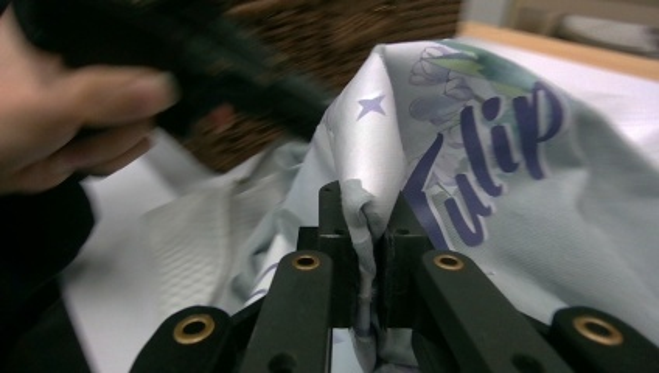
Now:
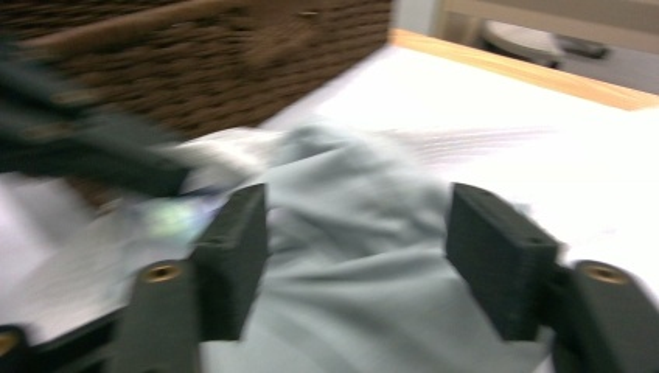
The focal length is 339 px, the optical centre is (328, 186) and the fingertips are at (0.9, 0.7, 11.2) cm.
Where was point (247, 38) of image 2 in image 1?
[337, 24]
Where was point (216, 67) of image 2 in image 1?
[310, 49]
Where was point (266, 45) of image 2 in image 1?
[350, 31]
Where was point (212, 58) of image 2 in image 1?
[308, 40]
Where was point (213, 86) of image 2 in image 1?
[305, 65]
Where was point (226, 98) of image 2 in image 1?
[313, 77]
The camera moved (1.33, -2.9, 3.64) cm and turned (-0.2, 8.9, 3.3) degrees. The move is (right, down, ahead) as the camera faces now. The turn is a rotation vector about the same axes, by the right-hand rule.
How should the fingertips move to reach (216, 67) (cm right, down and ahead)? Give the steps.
Match in image 1: (310, 49)
Lens distortion: small
Corrected for the turn = (310, 49) rotated by (0.2, -8.9, -3.3) degrees = (248, 47)
Shift in x = 248 - 216 = 32 px
Pixels from centre = 248 - 328 = -80 px
Depth = (focal length · move right - pixels from centre · move ahead) / shift = (339 · 1.33 - (-80) · 3.64) / 32 = (450.87 - (-291.2)) / 32 = 742.07 / 32 = 23.2 cm
Right of the camera = (x - centre x) · depth / focal length = (216 - 328) · 23.2 / 339 = -7.7 cm
Down from the camera = (y - centre y) · depth / focal length = (67 - 186) · 23.2 / 339 = -8.1 cm
Offset = (right, down, depth) - fingertips = (-7.7, -8.1, 23.2) - (0.9, 0.7, 11.2) = (-8.6, -8.8, 12.0) cm
Between the fingers? no
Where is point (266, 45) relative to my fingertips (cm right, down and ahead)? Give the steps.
Match in image 1: (350, 31)
Lens distortion: small
Corrected for the turn = (350, 31) rotated by (0.2, -8.9, -3.3) degrees = (288, 29)
Shift in x = 288 - 266 = 22 px
Pixels from centre = 288 - 328 = -40 px
Depth = (focal length · move right - pixels from centre · move ahead) / shift = (339 · 1.33 - (-40) · 3.64) / 22 = (450.87 - (-145.6)) / 22 = 596.47 / 22 = 27.1 cm
Right of the camera = (x - centre x) · depth / focal length = (266 - 328) · 27.1 / 339 = -5.0 cm
Down from the camera = (y - centre y) · depth / focal length = (45 - 186) · 27.1 / 339 = -11.3 cm
Offset = (right, down, depth) - fingertips = (-5.0, -11.3, 27.1) - (0.9, 0.7, 11.2) = (-5.9, -12.0, 15.9) cm
Between the fingers? no
